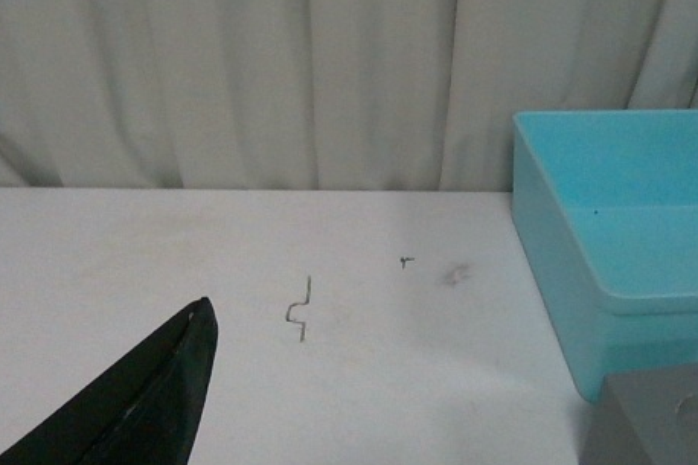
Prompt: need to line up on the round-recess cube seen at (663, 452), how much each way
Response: Approximately 113 millimetres right and 176 millimetres down.

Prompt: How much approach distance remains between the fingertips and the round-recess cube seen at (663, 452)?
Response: Approximately 98 millimetres.

